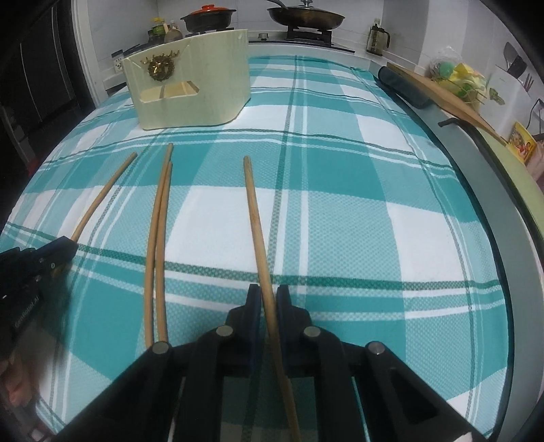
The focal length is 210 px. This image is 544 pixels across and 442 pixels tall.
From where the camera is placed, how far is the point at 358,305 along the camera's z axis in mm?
120

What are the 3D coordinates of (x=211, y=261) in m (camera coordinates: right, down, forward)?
(-0.038, 0.018, 0.137)

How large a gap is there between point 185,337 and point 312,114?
28.9 cm

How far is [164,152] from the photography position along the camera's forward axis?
0.21 meters

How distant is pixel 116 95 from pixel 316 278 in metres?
0.78

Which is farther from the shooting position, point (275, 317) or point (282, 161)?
point (282, 161)

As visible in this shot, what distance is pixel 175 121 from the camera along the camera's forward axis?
9.09 inches

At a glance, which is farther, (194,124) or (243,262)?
(194,124)

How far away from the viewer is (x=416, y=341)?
4.00 inches

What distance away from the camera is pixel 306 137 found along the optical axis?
0.710 ft

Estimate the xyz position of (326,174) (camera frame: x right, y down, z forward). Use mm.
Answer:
(54, -56, 183)

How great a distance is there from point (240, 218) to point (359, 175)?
122mm

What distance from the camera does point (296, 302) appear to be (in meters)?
0.12

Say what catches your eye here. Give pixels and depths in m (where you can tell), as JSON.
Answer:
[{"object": "wooden board", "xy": [442, 91]}, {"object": "holder", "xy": [203, 91], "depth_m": 0.193}, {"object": "dark roll", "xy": [404, 88], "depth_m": 0.287}]

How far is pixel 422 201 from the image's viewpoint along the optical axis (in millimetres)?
168

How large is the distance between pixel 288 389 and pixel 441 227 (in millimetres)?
191

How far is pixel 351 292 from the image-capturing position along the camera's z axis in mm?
124

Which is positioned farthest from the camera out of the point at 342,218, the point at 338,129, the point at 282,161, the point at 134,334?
the point at 338,129
